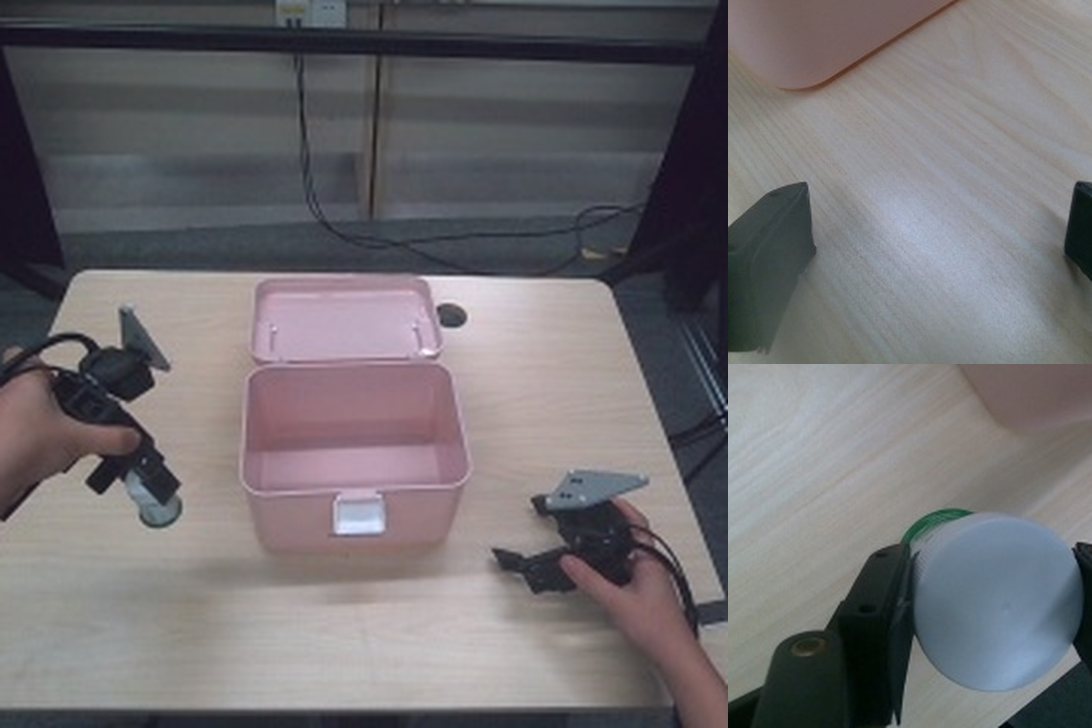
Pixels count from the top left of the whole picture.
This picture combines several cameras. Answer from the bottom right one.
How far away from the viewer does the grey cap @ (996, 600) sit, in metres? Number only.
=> 0.090
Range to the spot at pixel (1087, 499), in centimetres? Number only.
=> 25.7
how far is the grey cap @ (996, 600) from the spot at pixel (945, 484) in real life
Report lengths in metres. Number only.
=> 0.159
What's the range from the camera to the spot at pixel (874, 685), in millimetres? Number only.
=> 75
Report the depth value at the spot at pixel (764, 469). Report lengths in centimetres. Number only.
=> 22.5
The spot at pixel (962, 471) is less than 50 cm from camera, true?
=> Yes
